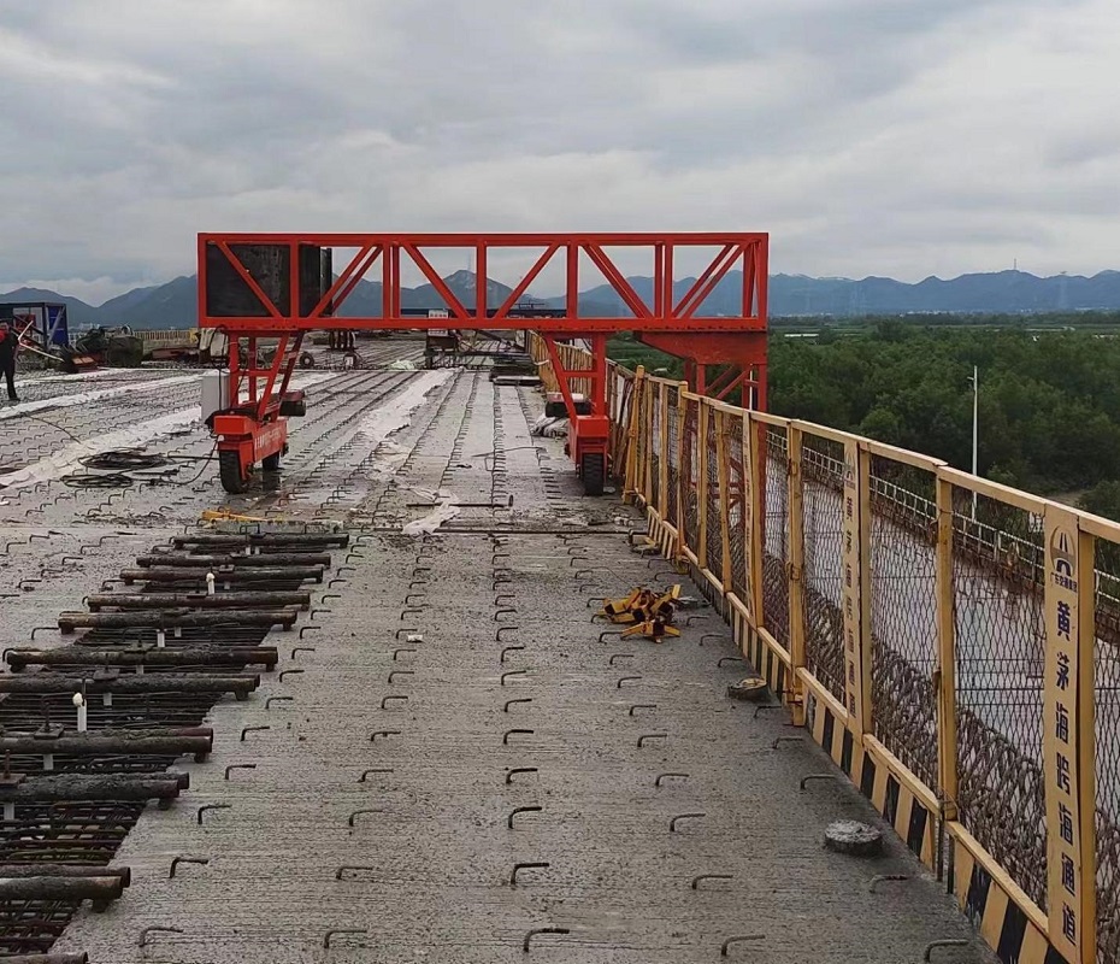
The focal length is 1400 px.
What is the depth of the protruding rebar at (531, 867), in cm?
524.6
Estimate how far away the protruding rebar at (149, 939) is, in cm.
464.5
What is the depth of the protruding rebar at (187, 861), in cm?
523.8
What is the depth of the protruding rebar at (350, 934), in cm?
466.0
